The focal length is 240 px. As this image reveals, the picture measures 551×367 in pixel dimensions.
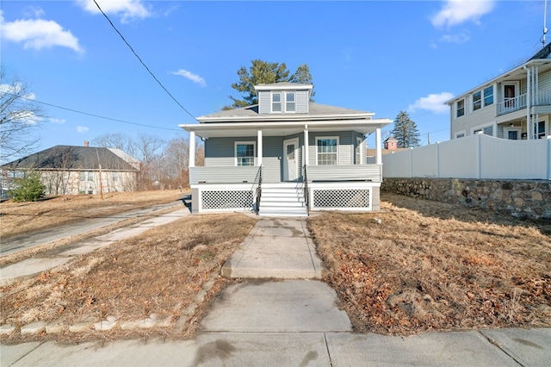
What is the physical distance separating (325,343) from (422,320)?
109 centimetres

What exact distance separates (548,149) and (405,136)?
62122 mm

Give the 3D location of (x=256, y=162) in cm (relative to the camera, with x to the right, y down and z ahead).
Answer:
(-97, -110, 1272)

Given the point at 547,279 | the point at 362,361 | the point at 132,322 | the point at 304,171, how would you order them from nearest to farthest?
the point at 362,361 < the point at 132,322 < the point at 547,279 < the point at 304,171

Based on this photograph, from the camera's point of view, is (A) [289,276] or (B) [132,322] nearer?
(B) [132,322]

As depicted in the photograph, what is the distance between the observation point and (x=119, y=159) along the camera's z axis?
3522cm

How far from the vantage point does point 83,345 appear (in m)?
2.34

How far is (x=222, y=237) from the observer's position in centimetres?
579

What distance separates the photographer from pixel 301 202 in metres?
9.57

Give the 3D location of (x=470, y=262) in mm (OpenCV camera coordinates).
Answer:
(3144, 1270, 3930)

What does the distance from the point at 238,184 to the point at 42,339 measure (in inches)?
314

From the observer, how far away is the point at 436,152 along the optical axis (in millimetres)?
10898

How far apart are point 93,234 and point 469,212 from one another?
1144 cm

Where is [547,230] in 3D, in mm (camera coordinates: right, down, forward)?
(6188, 1066, 5535)

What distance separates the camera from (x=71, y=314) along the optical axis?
2744 millimetres

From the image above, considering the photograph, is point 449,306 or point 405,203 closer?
point 449,306

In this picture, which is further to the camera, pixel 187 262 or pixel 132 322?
pixel 187 262

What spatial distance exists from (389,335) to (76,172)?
38.7 m

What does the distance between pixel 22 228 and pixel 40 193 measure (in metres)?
15.1

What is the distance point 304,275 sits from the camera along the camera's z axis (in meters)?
3.78

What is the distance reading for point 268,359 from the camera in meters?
2.10

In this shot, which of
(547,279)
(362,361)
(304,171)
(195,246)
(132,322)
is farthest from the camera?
(304,171)

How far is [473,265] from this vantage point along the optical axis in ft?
12.5
